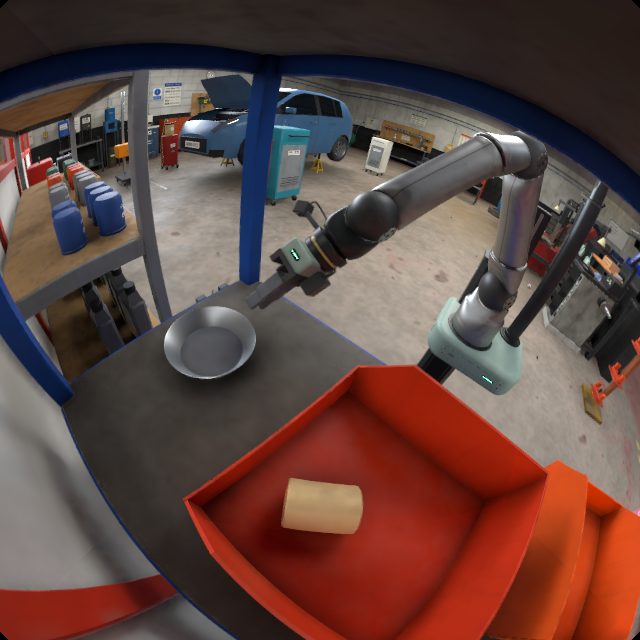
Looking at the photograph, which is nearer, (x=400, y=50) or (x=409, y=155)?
(x=400, y=50)

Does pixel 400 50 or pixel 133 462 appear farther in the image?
pixel 133 462

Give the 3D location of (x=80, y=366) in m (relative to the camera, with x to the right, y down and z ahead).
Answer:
(-0.783, 0.152, 0.624)

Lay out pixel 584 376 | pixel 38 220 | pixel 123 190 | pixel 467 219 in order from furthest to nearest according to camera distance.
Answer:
pixel 467 219 > pixel 123 190 > pixel 584 376 > pixel 38 220

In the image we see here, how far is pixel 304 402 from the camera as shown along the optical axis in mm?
383

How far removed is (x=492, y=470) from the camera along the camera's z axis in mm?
263

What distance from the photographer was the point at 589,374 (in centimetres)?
194.9

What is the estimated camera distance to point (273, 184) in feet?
9.533

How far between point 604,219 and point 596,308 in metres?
8.640

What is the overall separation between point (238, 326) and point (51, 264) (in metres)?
0.478

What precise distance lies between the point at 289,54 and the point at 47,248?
2.263 ft

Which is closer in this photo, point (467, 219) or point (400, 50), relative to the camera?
point (400, 50)

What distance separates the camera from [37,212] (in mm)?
546

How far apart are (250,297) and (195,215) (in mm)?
2851

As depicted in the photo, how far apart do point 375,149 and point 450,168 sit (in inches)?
257.23

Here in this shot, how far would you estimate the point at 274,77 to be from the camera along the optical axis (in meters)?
0.287

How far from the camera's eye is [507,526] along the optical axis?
7.72 inches

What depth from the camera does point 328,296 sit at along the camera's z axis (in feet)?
6.553

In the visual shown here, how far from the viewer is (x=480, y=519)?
26.0 cm

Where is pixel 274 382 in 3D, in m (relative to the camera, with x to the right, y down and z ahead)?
(-0.069, 0.095, 0.399)

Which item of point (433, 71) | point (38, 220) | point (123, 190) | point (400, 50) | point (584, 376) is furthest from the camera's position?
point (123, 190)

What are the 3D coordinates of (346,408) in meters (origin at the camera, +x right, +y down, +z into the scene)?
(0.039, 0.131, 0.383)

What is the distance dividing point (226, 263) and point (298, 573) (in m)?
2.153
